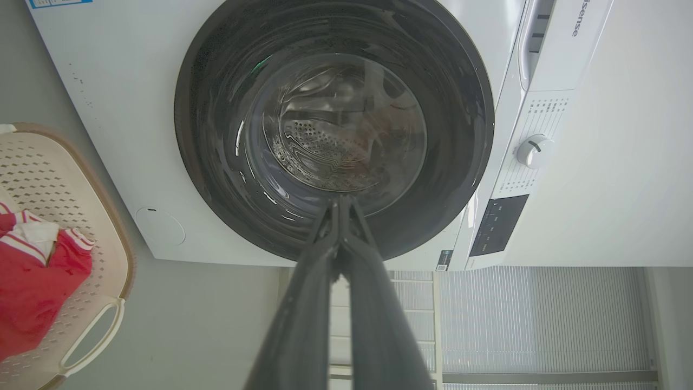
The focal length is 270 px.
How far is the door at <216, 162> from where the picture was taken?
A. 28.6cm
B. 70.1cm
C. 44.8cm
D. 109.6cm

C.

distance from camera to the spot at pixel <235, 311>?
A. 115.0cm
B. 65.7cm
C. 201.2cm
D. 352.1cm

A.

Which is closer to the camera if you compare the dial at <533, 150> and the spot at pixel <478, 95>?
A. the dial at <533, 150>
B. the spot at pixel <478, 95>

B.

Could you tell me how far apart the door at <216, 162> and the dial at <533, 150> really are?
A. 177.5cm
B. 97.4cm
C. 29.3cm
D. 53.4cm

D.

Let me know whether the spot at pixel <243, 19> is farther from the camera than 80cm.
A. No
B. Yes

A.

